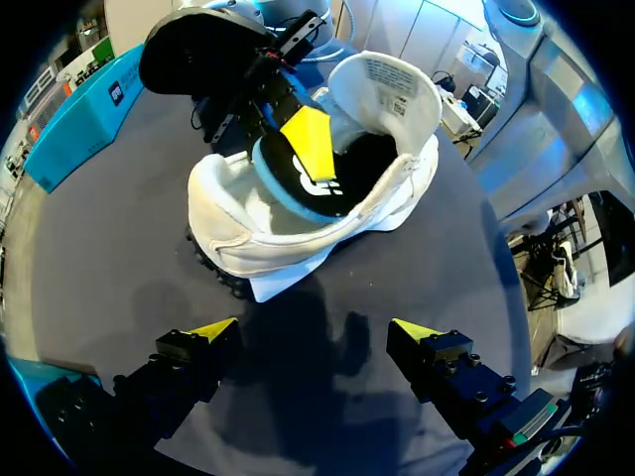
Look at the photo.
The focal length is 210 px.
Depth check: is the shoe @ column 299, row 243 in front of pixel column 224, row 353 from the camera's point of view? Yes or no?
no
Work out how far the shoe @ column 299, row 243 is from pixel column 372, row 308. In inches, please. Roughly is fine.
Roughly 5 inches.
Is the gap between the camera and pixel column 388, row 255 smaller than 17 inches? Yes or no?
yes
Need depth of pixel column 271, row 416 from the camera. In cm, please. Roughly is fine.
About 14 centimetres.
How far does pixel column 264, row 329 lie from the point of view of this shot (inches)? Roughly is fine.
I'd estimate 7 inches.
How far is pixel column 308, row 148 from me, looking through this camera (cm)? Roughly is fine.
Around 10 centimetres.
